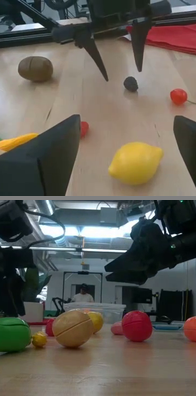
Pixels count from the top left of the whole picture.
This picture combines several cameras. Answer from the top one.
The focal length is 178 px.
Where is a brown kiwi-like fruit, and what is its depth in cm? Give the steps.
Pixel: (35, 68)
Edge pixels: (35, 56), (35, 81)
Apparent size = 81 - 56 = 25 px
Physical size ≈ 5.0 cm
Distance from the camera = focal length * physical size / apparent size = 178 * 5.0 / 25 = 35.6 cm
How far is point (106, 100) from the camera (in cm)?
30.4
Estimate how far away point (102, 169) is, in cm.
21.3
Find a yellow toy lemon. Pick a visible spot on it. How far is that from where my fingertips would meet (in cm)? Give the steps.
Where the fingertips would meet: pixel (129, 126), depth ≈ 10.9 cm
Yellow toy lemon: pixel (135, 161), depth ≈ 17.8 cm
Forward = object depth - fingertip depth = 17.8 - 10.9 = 6.9 cm
Right of the fingertips ≈ 1.3 cm
Down from the fingertips ≈ 4.7 cm
Total distance = sqrt(forward^2 + right^2 + down^2) = sqrt(6.9^2 + 1.3^2 + 4.7^2) = 8.4 cm
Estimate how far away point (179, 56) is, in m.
0.387
